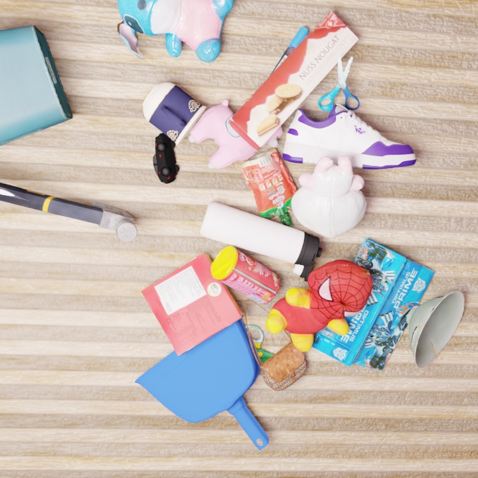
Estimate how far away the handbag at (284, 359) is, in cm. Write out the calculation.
Opposite edges: (242, 307), (306, 369)
Real span parallel to the image plane ≈ 17.3 cm
Span in pixels = √((306 - 242)² + (369 - 307)²) = 89 px
Focal length ≈ 610 px
Depth = focal length · real span / span in pixels = 610 · 17.3 / 89 = 118.6 cm
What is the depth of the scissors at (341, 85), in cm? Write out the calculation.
Opposite edges: (351, 56), (351, 110)
Real span parallel to the image plane ≈ 9.7 cm
Span in pixels = 110 - 56 = 54 px
Depth = focal length · real span / span in pixels = 610 · 9.7 / 54 = 109.6 cm
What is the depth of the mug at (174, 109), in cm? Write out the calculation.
Opposite edges: (148, 93), (193, 126)
Real span parallel to the image plane ≈ 9.7 cm
Span in pixels = √((193 - 148)² + (126 - 93)²) = 56 px
Depth = focal length · real span / span in pixels = 610 · 9.7 / 56 = 105.7 cm
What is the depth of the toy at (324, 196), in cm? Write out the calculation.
Opposite edges: (328, 157), (329, 238)
Real span parallel to the image plane ≈ 14.6 cm
Span in pixels = √((329 - 328)² + (238 - 157)²) = 81 px
Depth = focal length · real span / span in pixels = 610 · 14.6 / 81 = 110.0 cm
